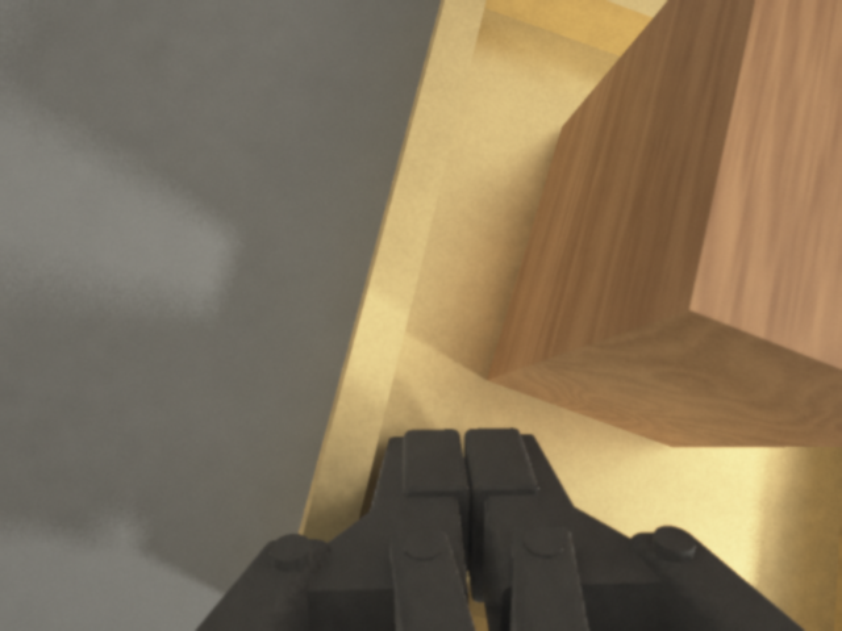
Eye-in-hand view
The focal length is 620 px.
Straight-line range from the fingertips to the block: six centimetres.
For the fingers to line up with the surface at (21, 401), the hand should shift seven centimetres to the left.
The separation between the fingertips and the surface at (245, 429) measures four centimetres.
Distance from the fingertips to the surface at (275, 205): six centimetres.
